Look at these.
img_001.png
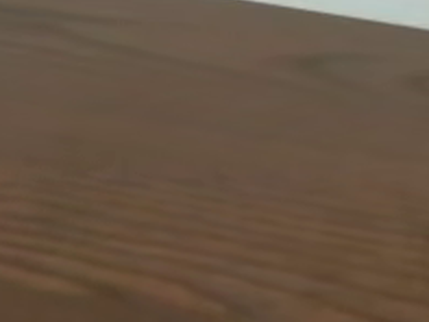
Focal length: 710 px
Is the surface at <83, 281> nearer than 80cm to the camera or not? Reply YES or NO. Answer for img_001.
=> YES
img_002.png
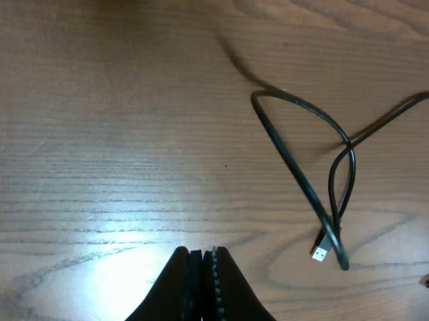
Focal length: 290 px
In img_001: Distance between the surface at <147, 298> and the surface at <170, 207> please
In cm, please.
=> 6.6cm
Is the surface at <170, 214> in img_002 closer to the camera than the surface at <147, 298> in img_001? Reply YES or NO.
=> YES
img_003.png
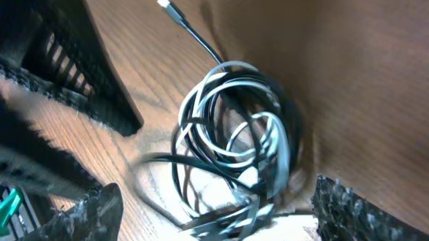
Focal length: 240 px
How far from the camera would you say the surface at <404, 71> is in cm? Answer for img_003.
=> 14.8cm
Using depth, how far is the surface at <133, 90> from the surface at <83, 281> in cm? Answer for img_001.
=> 17.4cm
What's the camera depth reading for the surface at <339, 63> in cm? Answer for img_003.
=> 16.5cm
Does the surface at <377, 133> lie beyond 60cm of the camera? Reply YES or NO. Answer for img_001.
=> NO
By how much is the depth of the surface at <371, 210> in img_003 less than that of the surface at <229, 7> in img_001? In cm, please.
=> 52.4cm
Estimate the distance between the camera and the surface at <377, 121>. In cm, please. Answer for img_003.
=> 15.0cm
